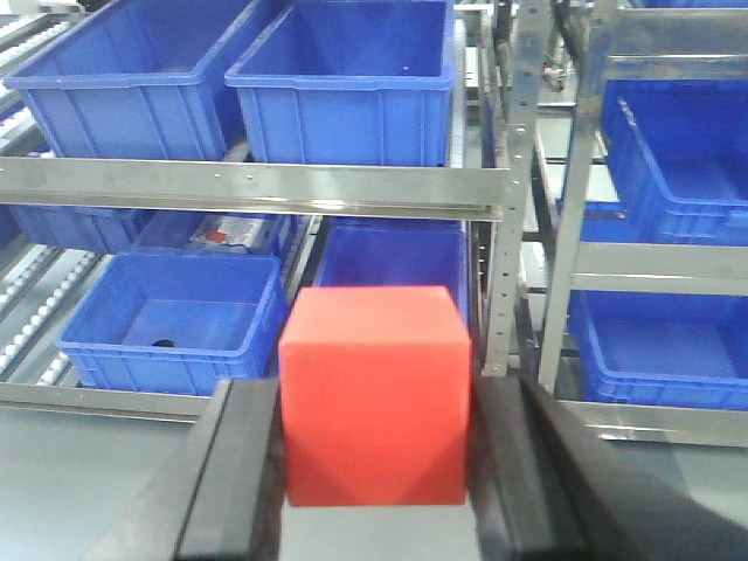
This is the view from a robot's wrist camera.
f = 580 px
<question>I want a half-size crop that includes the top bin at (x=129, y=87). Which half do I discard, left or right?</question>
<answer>Right</answer>
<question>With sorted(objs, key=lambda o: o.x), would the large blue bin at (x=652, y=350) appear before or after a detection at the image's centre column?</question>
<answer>After</answer>
